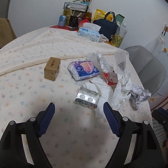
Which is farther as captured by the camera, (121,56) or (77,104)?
(121,56)

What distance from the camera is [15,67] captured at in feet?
0.46

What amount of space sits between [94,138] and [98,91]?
0.325 feet

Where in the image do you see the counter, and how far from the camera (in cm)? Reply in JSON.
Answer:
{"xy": [14, 90], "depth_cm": 11.7}

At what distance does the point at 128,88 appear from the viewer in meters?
0.16

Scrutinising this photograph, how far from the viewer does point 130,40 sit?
844mm

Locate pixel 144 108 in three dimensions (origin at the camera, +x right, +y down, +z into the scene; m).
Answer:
(0.217, 0.088, 0.210)

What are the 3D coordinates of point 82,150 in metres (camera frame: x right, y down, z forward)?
(0.000, 0.109, 0.098)

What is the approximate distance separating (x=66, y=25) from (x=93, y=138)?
2.847 feet

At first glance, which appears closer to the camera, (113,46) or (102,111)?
(102,111)

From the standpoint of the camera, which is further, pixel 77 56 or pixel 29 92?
pixel 77 56

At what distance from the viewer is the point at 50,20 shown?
0.74 meters

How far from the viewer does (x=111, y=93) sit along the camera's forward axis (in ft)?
0.56

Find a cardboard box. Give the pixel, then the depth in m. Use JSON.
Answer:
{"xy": [52, 70], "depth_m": 0.148}

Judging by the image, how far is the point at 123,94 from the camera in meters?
0.17

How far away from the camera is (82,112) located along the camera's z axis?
0.14 metres

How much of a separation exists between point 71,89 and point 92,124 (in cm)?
8.5

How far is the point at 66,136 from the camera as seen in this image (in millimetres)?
107

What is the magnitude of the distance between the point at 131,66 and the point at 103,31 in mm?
391
